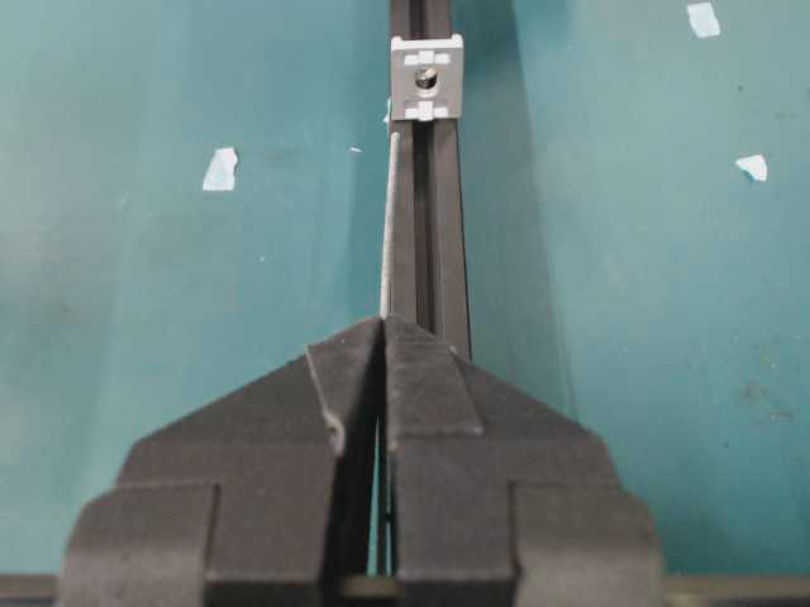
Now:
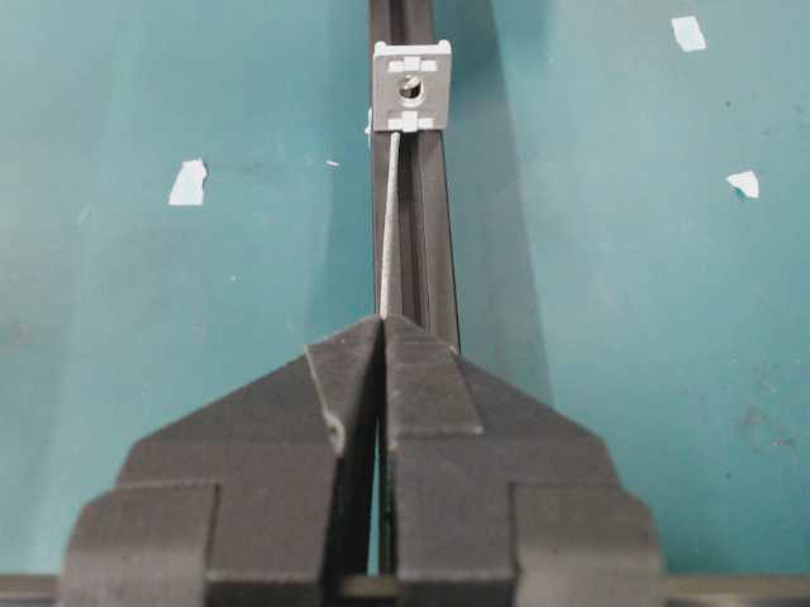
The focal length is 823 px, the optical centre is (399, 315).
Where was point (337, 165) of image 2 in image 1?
[359, 151]
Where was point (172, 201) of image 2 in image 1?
[205, 187]
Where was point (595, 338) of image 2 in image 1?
[603, 316]
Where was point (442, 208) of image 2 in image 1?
[455, 192]
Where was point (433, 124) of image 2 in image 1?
[448, 113]
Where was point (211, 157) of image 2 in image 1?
[242, 145]
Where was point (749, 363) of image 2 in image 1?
[752, 340]
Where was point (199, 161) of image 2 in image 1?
[230, 148]
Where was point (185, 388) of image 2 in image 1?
[217, 362]
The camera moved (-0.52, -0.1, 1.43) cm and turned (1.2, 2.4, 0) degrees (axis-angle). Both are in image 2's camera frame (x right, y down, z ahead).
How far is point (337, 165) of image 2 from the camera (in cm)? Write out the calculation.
Same point in image 1: (359, 151)
Lens distortion: small
Corrected for the turn = (359, 151) rotated by (-1.2, -2.4, 0) degrees = (325, 168)
Shift in x = 325 - 337 = -12 px
Pixels from centre = 325 - 399 = -74 px
Depth = (focal length * move right - pixels from centre * move ahead) / shift = (823 * (-0.52) - (-74) * 1.43) / (-12) = (-427.96 - (-105.82)) / (-12) = -322.14 / (-12) = 26.8 cm
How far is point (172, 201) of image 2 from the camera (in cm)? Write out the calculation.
Same point in image 1: (205, 187)
Lens distortion: small
Corrected for the turn = (205, 187) rotated by (-1.2, -2.4, 0) degrees = (169, 203)
Shift in x = 169 - 172 = -3 px, too small to triangulate
Depth by eye ~ 25.8 cm
